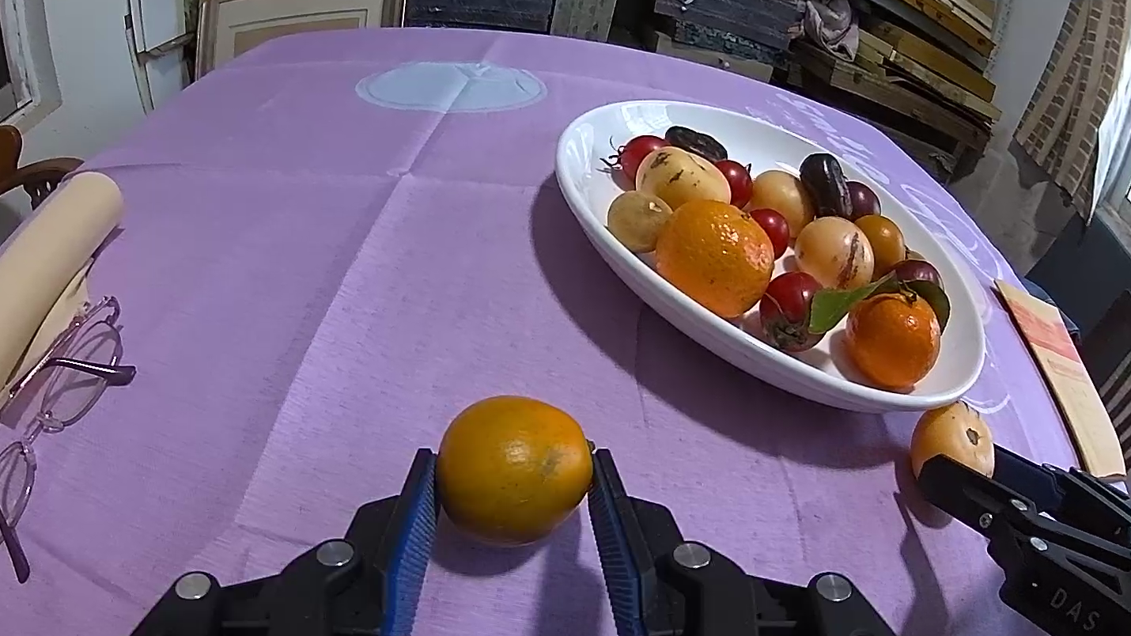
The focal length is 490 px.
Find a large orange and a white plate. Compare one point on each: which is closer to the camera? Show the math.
Large orange: pixel (514, 458), depth ≈ 10.4 cm
White plate: pixel (813, 376), depth ≈ 13.4 cm
Compare the depths: 10.4 < 13.4
Closer to the camera: large orange
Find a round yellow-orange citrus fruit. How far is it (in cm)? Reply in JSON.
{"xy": [892, 330], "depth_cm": 15.1}
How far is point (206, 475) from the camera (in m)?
0.13
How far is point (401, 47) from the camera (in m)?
0.48
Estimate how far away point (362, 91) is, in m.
0.36
